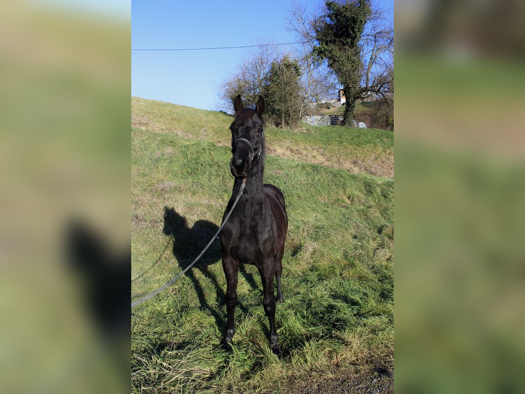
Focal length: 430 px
Let me know whether the black horse exceeds 80 cm in width.
(a) Yes
(b) No
Answer:
b
How far is the black horse from me, looking through this camera?
(a) 156 cm
(b) 108 cm
(c) 226 cm
(d) 327 cm
Answer:
d
Can u tell how long the black horse is
(a) 1160 cm
(b) 645 cm
(c) 200 cm
(d) 359 cm
Answer:
c
